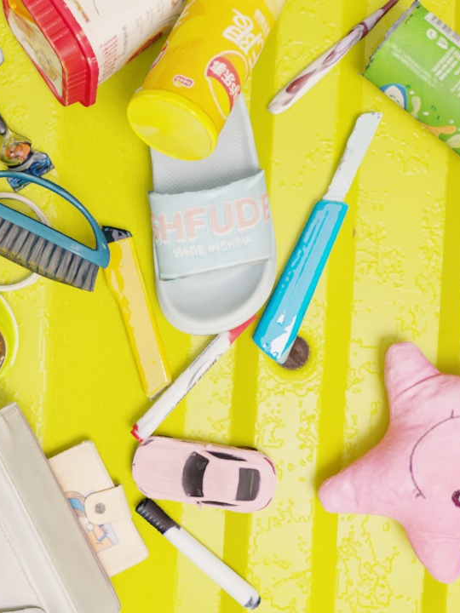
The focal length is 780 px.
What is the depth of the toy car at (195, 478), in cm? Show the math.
Edges: (131, 463), (276, 485)
Actual span parallel to the image plane ≈ 12.3 cm
Apparent span = √((276 - 131)² + (485 - 463)²) = 147 px
Distance = focal length × actual span / apparent span = 780 × 12.3 / 147 = 65.3 cm
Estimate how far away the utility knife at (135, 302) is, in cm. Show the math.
Edges: (107, 225), (155, 396)
Actual span parallel to the image plane ≈ 15.2 cm
Apparent span = √((155 - 107)² + (396 - 225)²) = 178 px
Distance = focal length × actual span / apparent span = 780 × 15.2 / 178 = 66.6 cm
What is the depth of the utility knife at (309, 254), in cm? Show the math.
Edges: (368, 112), (267, 355)
Actual span parallel to the image plane ≈ 22.1 cm
Apparent span = √((368 - 267)² + (355 - 112)²) = 263 px
Distance = focal length × actual span / apparent span = 780 × 22.1 / 263 = 65.5 cm
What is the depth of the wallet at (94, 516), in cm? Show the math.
Edges: (71, 447), (133, 566)
Actual span parallel to the image plane ≈ 11.6 cm
Apparent span = √((133 - 71)² + (566 - 447)²) = 134 px
Distance = focal length × actual span / apparent span = 780 × 11.6 / 134 = 67.5 cm
